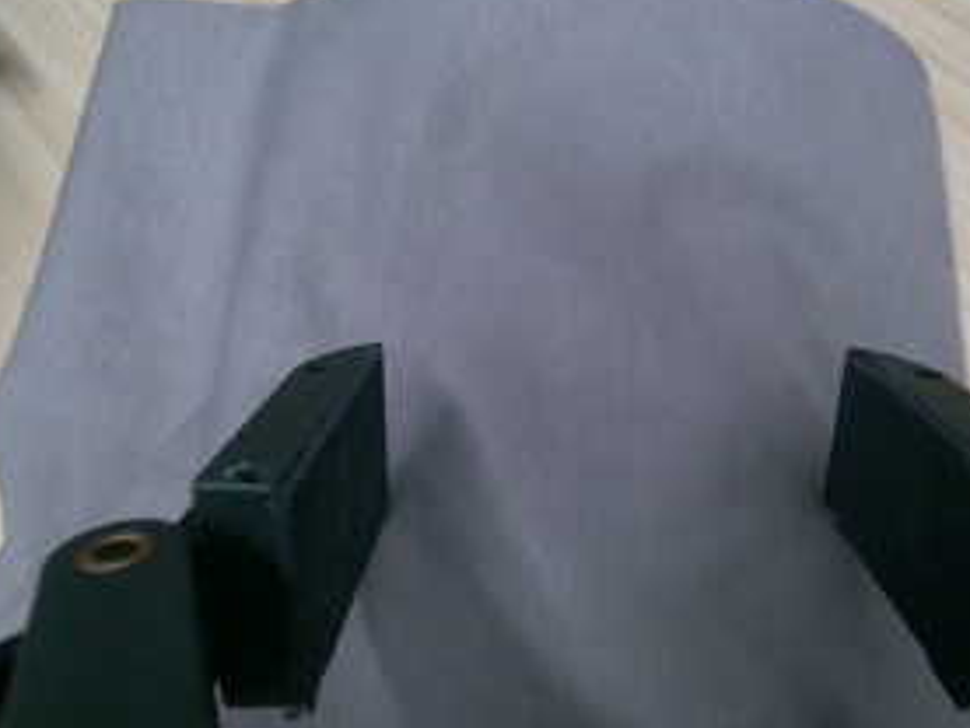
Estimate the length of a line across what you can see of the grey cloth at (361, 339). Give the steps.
Physical size ≈ 17.9 cm
Edges: (19, 339), (957, 339)
Apparent size = 957 - 19 = 938 px
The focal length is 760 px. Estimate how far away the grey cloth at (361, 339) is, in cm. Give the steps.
Depth = focal length * physical size / apparent size = 760 * 17.9 / 938 = 14.5 cm
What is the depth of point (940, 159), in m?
0.16
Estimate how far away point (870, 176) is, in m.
0.15
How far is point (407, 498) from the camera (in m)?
0.10
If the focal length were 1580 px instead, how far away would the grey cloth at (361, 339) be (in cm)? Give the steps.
Depth = focal length * physical size / apparent size = 1580 * 17.9 / 938 = 30.2 cm
